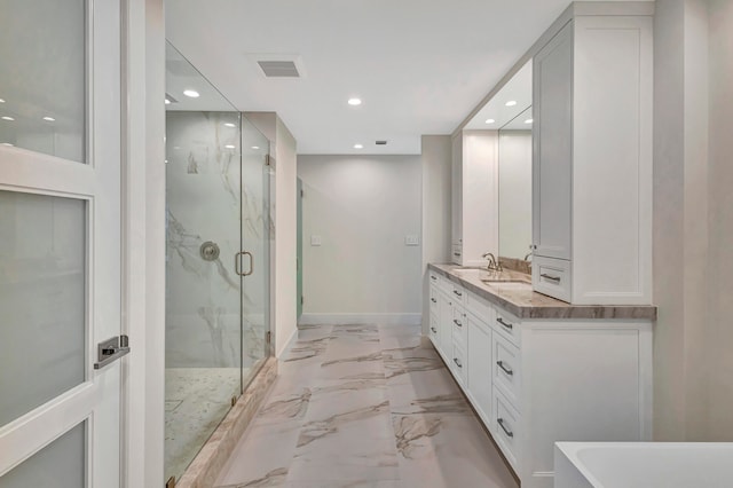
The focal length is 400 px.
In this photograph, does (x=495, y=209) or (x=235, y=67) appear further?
(x=495, y=209)

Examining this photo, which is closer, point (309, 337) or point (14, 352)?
point (14, 352)

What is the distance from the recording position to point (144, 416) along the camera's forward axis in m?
1.32

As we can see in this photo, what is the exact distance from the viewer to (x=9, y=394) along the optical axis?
0.84 m

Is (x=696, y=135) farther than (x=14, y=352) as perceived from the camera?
Yes

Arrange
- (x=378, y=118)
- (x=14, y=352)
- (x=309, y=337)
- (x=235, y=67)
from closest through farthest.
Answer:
(x=14, y=352) → (x=235, y=67) → (x=378, y=118) → (x=309, y=337)

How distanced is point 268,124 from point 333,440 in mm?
2564

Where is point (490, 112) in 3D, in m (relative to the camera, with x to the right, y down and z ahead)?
(0.99, -1.05, 3.18)

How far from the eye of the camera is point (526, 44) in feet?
7.19

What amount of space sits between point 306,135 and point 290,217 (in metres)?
0.90

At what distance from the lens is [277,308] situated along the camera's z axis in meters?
3.53

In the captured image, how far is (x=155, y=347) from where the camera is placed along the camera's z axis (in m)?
1.42

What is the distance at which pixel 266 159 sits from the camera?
3293 millimetres

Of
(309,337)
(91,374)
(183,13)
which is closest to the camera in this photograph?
(91,374)

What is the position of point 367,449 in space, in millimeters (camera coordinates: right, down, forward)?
(3, 1143, 2213)

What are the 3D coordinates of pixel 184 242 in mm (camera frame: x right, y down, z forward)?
(-873, -8, 1914)

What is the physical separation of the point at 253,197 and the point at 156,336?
169 centimetres

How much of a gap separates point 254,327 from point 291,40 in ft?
6.47

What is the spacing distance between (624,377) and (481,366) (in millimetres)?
747

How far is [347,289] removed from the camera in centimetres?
535

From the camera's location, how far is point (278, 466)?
6.76 feet

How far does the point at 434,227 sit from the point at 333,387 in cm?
198

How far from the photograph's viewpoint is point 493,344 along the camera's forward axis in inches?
83.5
